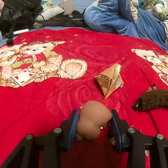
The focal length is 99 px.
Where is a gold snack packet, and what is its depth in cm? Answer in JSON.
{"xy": [109, 81], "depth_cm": 14.8}
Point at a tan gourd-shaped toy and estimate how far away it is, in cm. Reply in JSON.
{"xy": [93, 119], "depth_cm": 9.3}
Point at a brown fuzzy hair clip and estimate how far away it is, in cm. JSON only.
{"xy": [160, 100], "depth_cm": 13.0}
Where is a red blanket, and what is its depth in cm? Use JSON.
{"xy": [29, 104], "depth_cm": 11.8}
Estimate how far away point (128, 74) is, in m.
0.22
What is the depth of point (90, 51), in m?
0.29
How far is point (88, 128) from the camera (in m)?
0.09
